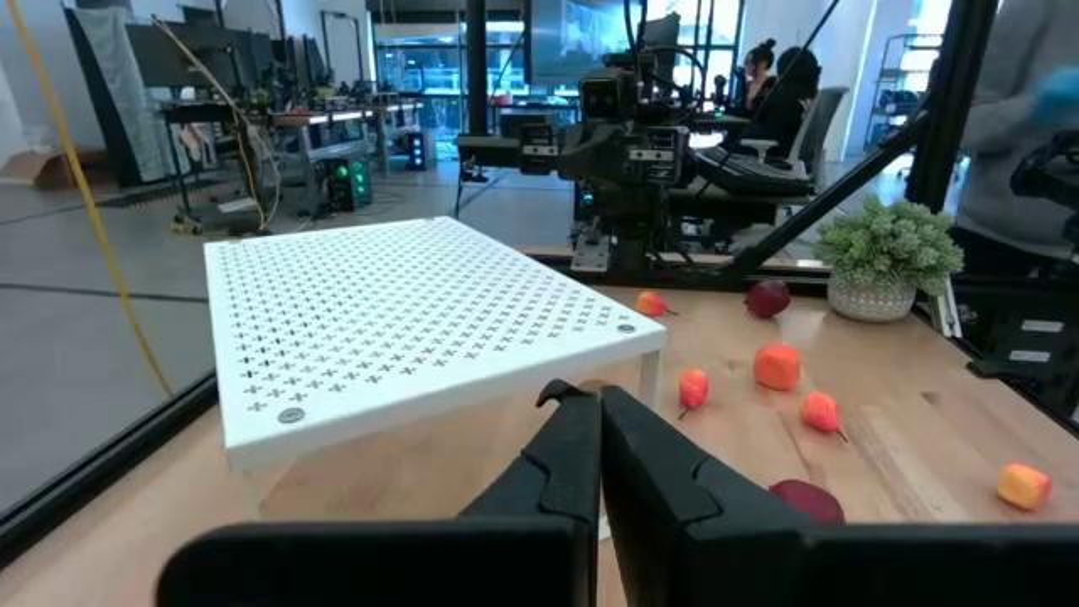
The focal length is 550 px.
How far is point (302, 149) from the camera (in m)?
4.670
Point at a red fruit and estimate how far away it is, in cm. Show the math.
Pixel: (769, 294)
Edge pixels: (749, 308), (787, 289)
Span in pixels = √((787 − 749)² + (308 − 289)²) = 42 px
Actual span ≈ 4.9 cm
Distance = focal length × actual span ÷ span in pixels = 550 × 4.9 ÷ 42 = 64.2 cm
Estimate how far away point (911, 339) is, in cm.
61.4
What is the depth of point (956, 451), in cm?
42.2
